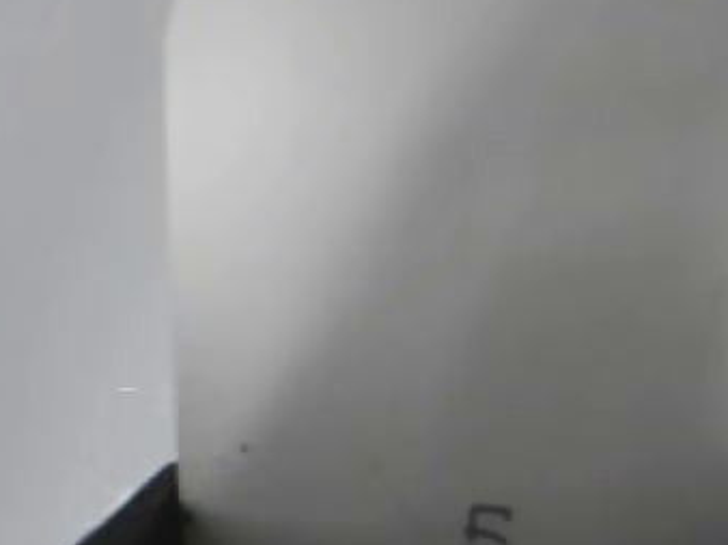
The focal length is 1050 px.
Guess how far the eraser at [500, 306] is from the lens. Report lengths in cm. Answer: 9.7cm
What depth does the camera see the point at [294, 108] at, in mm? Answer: 96mm
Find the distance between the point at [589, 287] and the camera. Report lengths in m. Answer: 0.096m
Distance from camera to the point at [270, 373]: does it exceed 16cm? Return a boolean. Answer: false
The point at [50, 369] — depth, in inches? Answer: 13.0in
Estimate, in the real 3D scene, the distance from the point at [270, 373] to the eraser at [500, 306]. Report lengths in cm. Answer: 2.3cm
